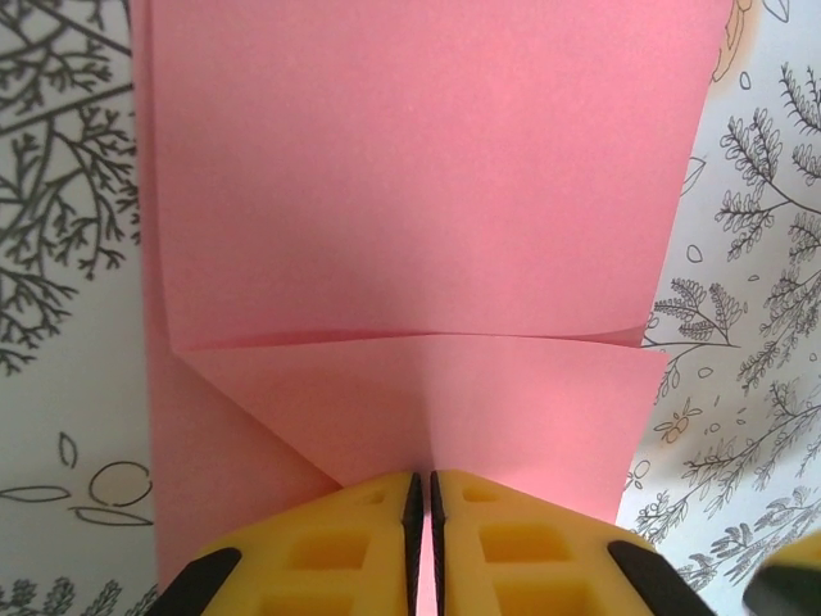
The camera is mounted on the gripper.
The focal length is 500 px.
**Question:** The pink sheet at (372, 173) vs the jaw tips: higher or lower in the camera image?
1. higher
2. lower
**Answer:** 1

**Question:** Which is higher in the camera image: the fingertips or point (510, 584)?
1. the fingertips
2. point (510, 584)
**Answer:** 1

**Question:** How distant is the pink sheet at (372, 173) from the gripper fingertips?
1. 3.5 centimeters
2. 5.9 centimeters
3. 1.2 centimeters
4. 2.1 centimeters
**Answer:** 2

